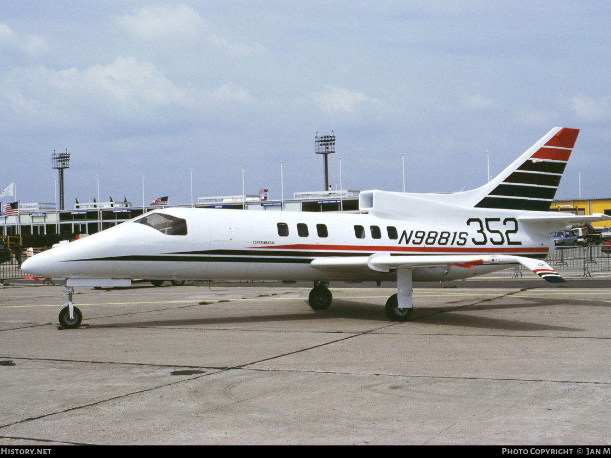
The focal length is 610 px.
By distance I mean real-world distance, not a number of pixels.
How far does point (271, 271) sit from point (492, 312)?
6145 mm

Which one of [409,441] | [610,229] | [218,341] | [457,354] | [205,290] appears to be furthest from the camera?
[610,229]

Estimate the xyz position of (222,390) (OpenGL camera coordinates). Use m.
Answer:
(-1.08, -2.11, -8.03)

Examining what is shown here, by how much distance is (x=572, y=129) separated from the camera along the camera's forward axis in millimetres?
18352

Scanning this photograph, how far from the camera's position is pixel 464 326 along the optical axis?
13860mm

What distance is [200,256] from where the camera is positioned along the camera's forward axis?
583 inches

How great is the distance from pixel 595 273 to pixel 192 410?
95.0 ft

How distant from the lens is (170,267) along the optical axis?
1464cm

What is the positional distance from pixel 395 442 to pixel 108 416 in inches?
126

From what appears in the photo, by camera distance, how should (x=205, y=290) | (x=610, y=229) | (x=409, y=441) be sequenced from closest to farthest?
(x=409, y=441) → (x=205, y=290) → (x=610, y=229)

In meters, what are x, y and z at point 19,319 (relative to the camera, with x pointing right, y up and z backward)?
(-7.72, -2.46, -16.63)

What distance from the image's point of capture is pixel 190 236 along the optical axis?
1476cm

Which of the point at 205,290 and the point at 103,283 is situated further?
the point at 205,290

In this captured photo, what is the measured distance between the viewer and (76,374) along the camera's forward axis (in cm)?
924

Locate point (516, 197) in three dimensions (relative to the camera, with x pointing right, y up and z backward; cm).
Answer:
(617, 91, -1790)

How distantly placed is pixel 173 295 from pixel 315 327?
11.0m

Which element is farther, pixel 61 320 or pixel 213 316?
pixel 213 316

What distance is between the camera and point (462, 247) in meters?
17.0

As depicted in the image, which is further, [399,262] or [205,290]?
[205,290]

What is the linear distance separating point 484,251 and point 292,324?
6.03 m

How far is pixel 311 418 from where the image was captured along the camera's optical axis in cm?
661

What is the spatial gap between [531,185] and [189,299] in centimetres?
1227

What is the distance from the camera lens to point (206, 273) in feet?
49.4
